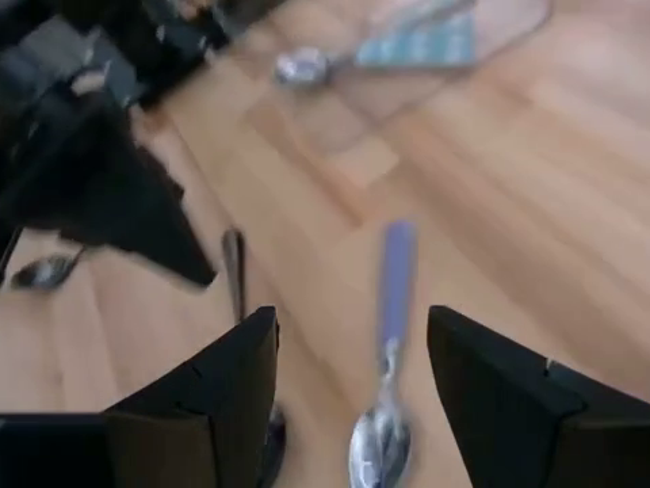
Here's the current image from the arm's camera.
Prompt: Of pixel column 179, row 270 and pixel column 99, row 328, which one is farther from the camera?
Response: Pixel column 99, row 328

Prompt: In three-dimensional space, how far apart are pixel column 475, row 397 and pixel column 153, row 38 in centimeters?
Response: 52.2 cm

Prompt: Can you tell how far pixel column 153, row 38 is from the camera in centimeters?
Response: 48.1 cm

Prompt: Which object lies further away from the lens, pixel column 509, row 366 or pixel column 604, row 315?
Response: Pixel column 604, row 315

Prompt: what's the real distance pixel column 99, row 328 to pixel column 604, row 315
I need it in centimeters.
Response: 36.2 cm

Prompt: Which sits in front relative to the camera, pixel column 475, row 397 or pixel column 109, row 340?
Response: Pixel column 475, row 397

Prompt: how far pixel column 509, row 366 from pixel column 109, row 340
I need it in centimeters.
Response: 34.9 cm

